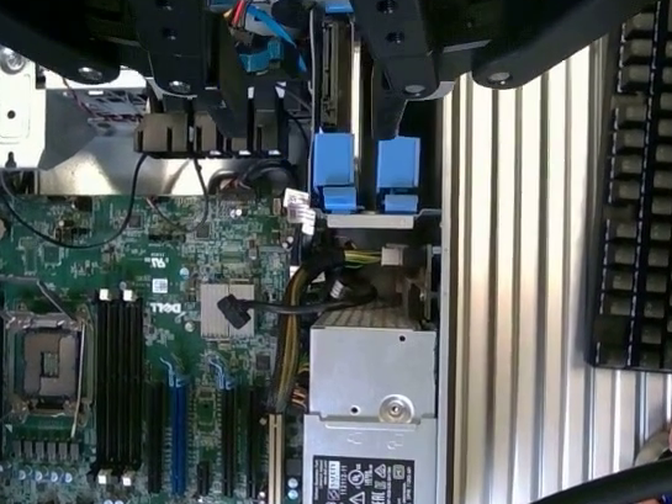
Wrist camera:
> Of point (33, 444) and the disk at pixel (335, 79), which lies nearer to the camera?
disk at pixel (335, 79)
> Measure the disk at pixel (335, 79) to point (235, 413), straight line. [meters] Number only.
0.276
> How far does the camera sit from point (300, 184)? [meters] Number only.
0.399
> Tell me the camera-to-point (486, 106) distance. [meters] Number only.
0.401
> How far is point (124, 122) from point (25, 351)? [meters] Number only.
0.212
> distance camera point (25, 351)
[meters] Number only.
0.415
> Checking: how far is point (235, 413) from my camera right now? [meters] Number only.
0.397
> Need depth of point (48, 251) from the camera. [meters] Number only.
0.417
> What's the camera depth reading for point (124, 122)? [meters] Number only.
0.392
